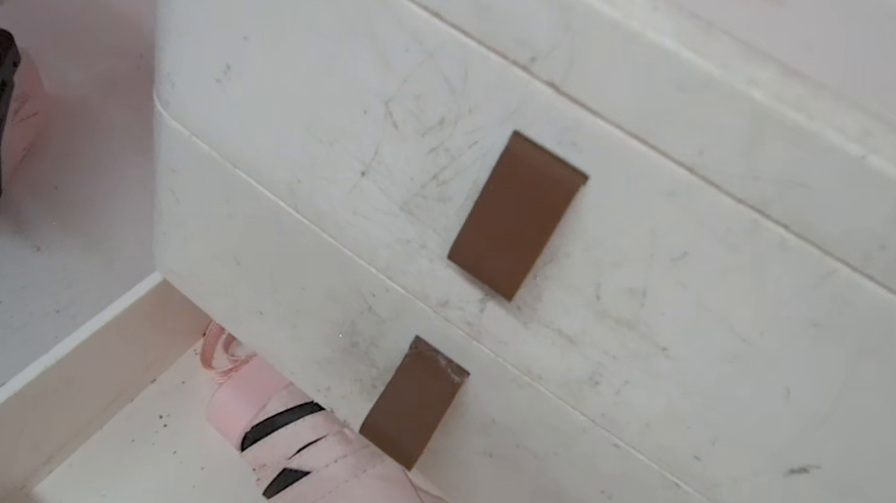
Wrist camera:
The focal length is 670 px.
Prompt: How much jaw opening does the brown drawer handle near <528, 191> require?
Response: about 2.0cm

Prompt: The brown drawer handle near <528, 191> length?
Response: about 3.6cm

